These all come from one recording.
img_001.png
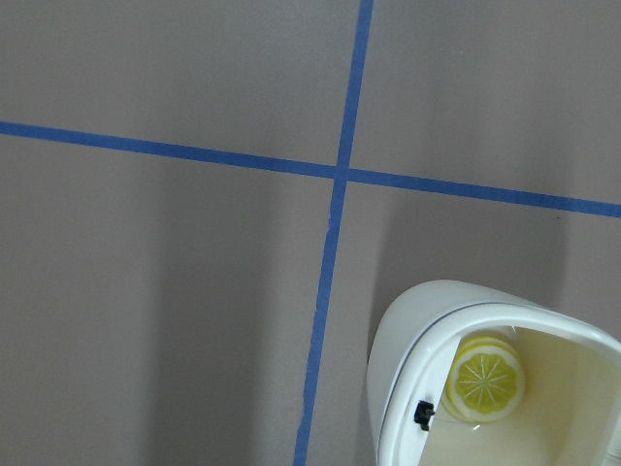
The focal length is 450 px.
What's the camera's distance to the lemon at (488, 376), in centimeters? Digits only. 34.0
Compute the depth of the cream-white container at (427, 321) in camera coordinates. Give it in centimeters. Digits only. 23.6
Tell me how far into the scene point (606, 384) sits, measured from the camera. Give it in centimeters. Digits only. 25.0
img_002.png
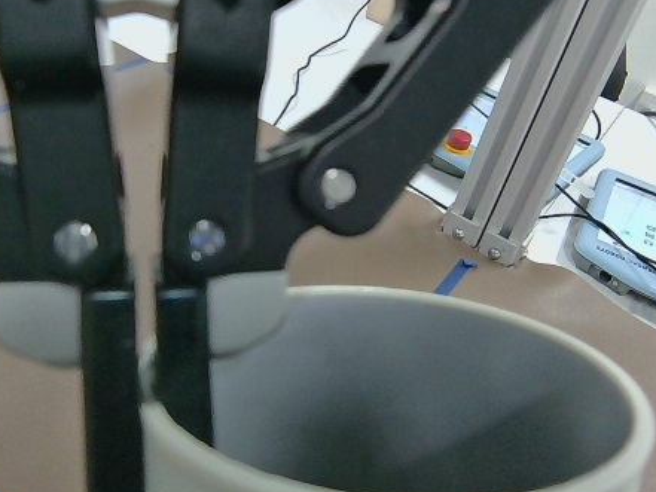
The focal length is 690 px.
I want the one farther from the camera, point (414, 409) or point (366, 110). point (414, 409)
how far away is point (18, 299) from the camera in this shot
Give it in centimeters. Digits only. 10.0
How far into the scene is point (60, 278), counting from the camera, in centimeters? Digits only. 10.0
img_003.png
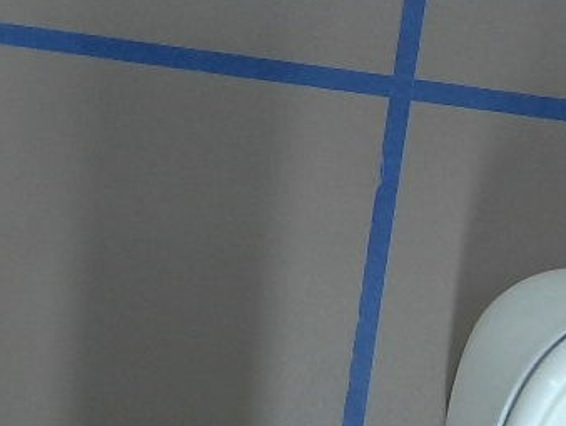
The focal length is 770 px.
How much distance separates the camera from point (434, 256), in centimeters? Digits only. 35.7
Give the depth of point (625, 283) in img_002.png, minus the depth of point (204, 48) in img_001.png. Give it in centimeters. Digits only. 36.8
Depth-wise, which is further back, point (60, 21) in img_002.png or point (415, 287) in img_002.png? point (415, 287) in img_002.png
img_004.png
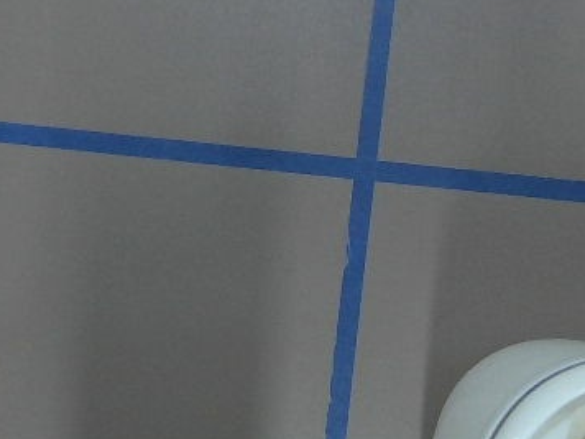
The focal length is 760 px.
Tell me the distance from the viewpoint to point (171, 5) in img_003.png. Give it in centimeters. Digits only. 36.2
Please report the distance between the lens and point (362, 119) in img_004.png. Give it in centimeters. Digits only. 36.2
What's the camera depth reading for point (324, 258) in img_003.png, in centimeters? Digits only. 36.2
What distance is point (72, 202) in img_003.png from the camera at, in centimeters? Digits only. 37.3
